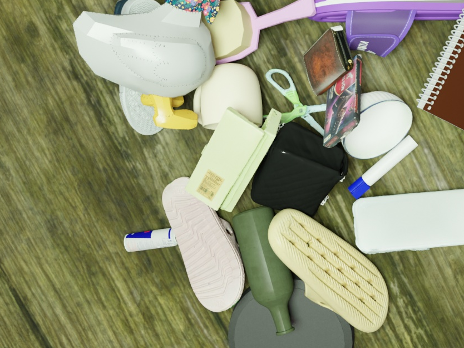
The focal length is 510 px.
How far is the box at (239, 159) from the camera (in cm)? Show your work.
Endpoints: (273, 108), (214, 210)
Physical span ≈ 18.5 cm
Apparent span = √((273 - 214)² + (210 - 108)²) = 118 px
Depth = focal length · physical span / apparent span = 510 · 18.5 / 118 = 80.0 cm
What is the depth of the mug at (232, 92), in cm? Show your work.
Endpoints: (193, 97), (261, 97)
Physical span ≈ 11.1 cm
Apparent span = 261 - 193 = 68 px
Depth = focal length · physical span / apparent span = 510 · 11.1 / 68 = 83.2 cm
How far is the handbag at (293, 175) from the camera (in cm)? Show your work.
Endpoints: (313, 132), (272, 209)
Physical span ≈ 14.0 cm
Apparent span = √((313 - 272)² + (209 - 132)²) = 87 px
Depth = focal length · physical span / apparent span = 510 · 14.0 / 87 = 82.1 cm
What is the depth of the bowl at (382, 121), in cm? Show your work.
Endpoints: (388, 92), (362, 159)
Physical span ≈ 11.4 cm
Apparent span = √((388 - 362)² + (159 - 92)²) = 72 px
Depth = focal length · physical span / apparent span = 510 · 11.4 / 72 = 80.8 cm
